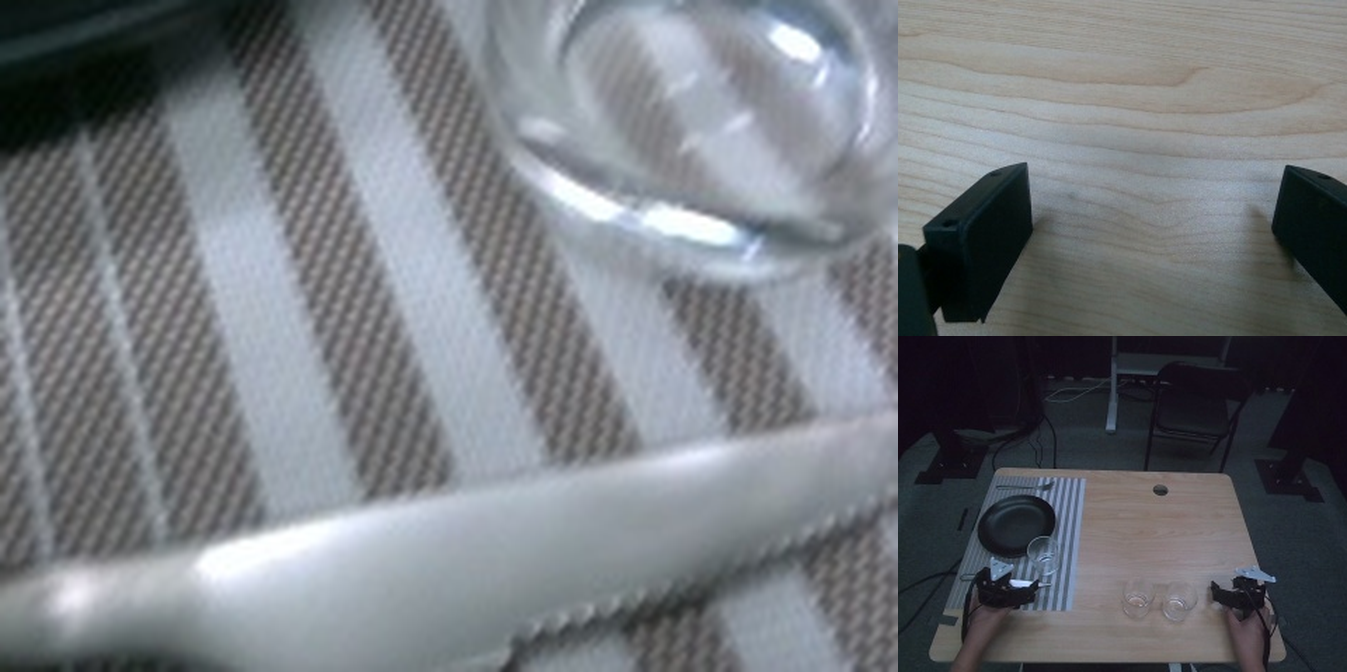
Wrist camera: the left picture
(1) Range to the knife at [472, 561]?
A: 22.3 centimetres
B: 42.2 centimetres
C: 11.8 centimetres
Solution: C
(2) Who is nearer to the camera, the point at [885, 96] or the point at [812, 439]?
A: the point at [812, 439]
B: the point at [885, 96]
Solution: A
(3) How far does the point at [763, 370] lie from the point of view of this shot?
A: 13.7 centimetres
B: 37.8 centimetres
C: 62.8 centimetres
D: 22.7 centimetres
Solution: A
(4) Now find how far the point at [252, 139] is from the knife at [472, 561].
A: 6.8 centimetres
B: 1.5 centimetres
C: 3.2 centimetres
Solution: A
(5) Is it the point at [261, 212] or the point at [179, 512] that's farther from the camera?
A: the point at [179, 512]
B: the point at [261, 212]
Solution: B
